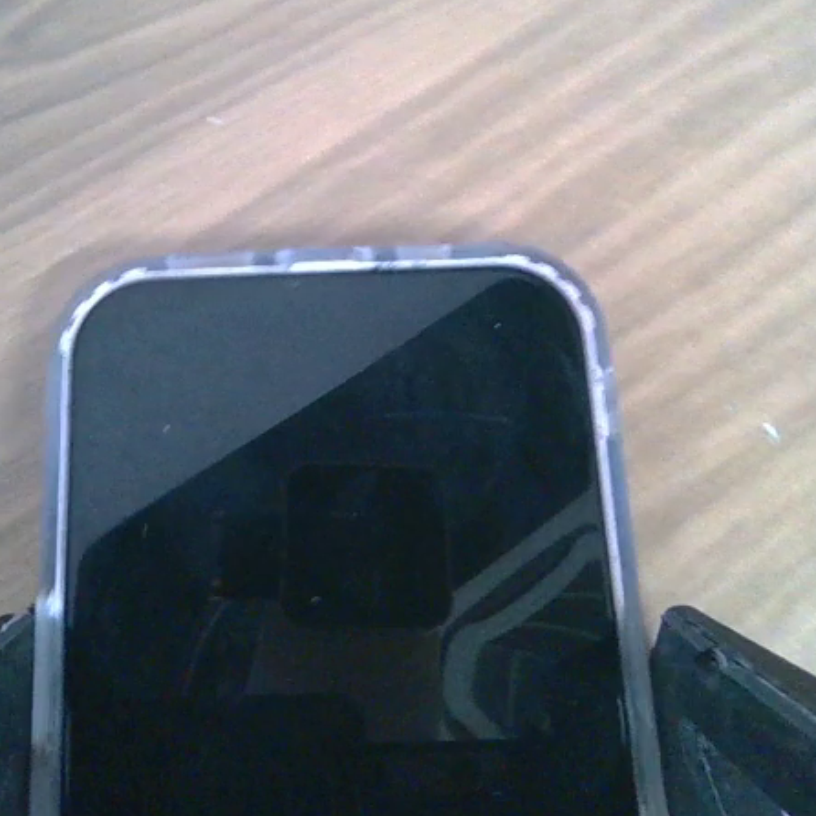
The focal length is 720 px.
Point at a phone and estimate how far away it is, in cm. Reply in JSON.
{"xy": [339, 602], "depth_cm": 9.0}
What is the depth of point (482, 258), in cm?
10.2
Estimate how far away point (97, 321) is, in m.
0.10
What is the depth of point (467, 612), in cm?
9.0
